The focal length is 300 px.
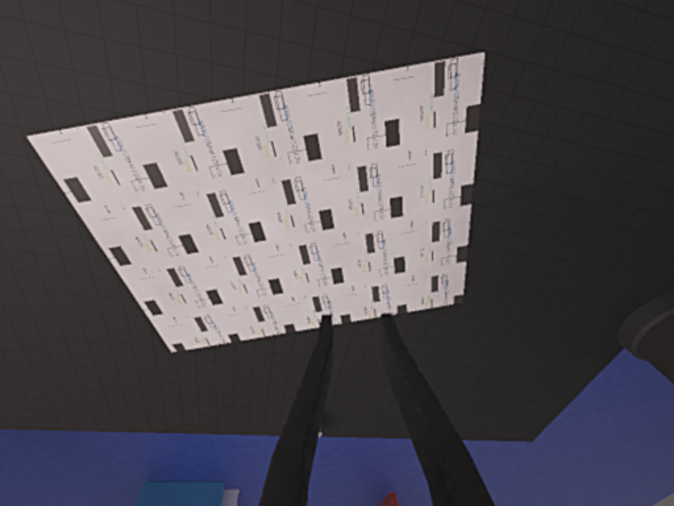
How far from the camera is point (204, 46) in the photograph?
0.578 feet

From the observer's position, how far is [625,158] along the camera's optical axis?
0.23 metres

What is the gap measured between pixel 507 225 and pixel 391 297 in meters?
0.12

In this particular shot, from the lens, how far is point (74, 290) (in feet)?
0.84

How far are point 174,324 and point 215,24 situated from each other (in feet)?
0.80

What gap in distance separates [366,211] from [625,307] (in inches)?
12.32

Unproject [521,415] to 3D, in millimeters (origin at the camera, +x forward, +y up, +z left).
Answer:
(423, -229, -261)

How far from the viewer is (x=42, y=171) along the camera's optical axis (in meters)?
0.20

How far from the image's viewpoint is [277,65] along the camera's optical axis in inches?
7.23

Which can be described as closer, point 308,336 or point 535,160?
point 535,160

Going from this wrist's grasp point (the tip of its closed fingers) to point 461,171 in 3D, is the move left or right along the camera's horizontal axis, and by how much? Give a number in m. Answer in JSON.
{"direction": "right", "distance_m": 0.085}

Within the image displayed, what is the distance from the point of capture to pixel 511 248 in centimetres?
27.0

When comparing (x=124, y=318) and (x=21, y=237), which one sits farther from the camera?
(x=124, y=318)

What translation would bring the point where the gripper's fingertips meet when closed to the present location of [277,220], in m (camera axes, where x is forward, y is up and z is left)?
(0.089, 0.063, 0.057)

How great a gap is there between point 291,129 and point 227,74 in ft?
0.16

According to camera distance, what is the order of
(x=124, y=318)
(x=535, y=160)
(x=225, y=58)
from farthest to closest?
(x=124, y=318), (x=535, y=160), (x=225, y=58)

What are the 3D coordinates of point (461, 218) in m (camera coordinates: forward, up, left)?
(0.249, 0.029, -0.103)

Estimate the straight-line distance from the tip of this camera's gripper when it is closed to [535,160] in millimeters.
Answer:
195

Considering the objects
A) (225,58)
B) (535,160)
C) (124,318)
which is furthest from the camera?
(124,318)

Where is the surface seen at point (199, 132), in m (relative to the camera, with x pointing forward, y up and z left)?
(0.200, 0.080, 0.092)

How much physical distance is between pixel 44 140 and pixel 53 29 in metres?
0.07

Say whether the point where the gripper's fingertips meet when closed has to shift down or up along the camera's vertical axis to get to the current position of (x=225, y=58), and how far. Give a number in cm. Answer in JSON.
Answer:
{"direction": "up", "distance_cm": 15.4}

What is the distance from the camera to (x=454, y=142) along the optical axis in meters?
0.22

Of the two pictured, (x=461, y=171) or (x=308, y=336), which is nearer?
(x=461, y=171)

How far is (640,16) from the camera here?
0.18 meters

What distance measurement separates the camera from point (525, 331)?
12.99 inches

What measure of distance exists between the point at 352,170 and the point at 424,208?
68mm
